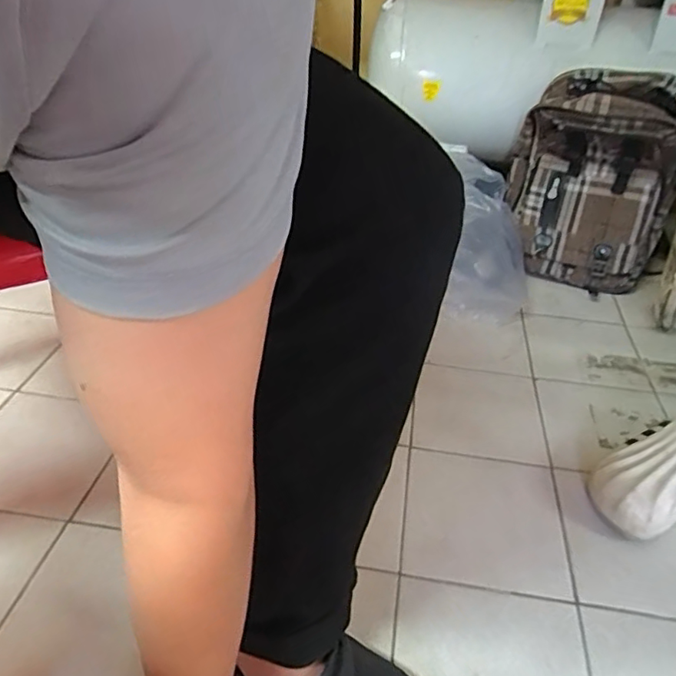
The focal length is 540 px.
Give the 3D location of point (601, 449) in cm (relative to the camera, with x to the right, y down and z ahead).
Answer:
(37.6, 16.0, 75.7)

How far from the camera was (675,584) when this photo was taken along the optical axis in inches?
22.54

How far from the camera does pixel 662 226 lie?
1.015m

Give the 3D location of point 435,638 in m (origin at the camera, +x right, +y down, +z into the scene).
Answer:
(0.102, 0.313, 0.548)

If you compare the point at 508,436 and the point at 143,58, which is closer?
the point at 143,58

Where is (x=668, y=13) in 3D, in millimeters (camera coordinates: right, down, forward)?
(556, -544, 920)

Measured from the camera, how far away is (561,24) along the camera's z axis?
3.293 ft

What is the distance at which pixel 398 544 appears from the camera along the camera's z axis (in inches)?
24.78

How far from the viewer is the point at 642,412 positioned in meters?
0.815

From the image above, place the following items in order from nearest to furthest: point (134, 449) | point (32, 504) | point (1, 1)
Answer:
point (1, 1), point (134, 449), point (32, 504)

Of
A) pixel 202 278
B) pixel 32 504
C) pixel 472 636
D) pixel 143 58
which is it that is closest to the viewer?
pixel 143 58

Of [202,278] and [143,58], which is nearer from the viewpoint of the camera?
[143,58]

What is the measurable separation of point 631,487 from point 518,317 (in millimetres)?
440

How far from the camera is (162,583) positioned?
282 millimetres

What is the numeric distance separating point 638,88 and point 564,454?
2.083 feet

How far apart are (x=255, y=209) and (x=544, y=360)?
811 mm

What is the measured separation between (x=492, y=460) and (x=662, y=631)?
26.5 cm

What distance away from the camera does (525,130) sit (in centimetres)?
105.0

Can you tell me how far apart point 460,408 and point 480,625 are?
0.323 metres

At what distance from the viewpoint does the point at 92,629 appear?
559mm

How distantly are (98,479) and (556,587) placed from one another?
56.9 cm

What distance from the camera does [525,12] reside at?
1041mm
